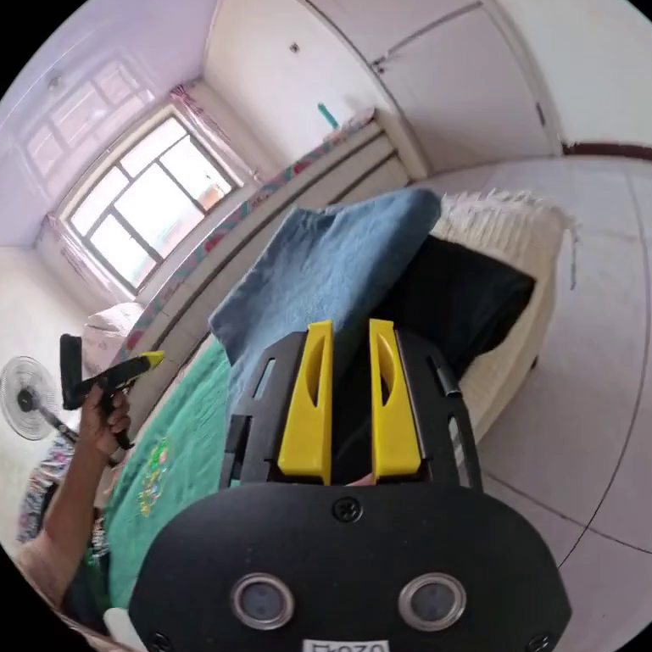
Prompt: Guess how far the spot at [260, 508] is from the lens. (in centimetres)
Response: 4.5 cm

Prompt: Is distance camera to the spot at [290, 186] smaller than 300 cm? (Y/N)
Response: Y

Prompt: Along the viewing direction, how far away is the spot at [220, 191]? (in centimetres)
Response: 360.5 cm

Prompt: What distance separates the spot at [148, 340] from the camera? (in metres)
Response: 1.603 m

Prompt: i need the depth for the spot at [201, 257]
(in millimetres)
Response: 1670 mm

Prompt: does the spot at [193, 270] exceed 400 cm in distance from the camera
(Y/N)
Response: N

